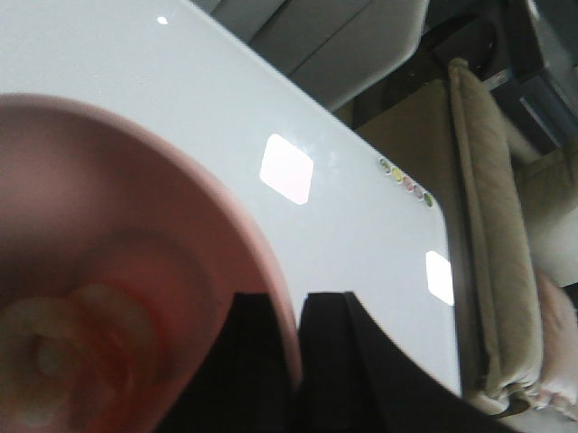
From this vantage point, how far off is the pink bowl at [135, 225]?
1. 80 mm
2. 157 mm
2
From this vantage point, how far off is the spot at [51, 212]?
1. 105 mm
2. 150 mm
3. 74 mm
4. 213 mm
2
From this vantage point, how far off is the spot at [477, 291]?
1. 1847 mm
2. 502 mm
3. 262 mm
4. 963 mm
4
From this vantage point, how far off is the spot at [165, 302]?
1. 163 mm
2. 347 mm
1
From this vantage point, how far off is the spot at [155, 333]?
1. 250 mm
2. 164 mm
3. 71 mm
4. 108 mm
2
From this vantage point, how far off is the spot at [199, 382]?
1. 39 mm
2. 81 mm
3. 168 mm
2
